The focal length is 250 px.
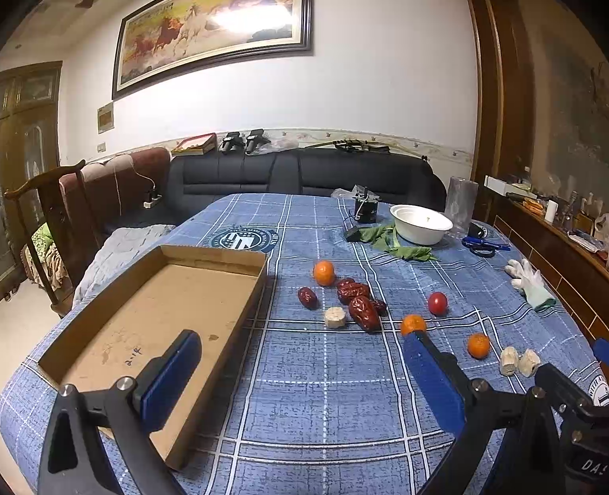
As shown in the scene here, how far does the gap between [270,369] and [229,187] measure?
4.418ft

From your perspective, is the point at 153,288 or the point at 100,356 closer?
the point at 100,356

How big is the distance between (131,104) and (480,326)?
8.298 feet

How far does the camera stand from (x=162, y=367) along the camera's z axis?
0.07 metres

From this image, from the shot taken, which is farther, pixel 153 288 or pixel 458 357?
pixel 153 288

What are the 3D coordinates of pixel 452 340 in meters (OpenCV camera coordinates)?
(0.183, 0.111, 0.245)

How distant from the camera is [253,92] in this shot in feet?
4.54

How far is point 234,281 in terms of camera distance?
342mm

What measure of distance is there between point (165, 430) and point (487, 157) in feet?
5.34

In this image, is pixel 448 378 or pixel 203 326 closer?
pixel 448 378

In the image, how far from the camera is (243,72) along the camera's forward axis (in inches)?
52.16

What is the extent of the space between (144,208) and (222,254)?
1.39 m

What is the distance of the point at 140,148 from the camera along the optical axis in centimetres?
164.0

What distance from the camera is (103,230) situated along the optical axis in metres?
1.08

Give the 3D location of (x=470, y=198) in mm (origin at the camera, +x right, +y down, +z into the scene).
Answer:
(405, -125, 490)

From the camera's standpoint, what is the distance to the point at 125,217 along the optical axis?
1229 mm

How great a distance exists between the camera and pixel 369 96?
1.30m
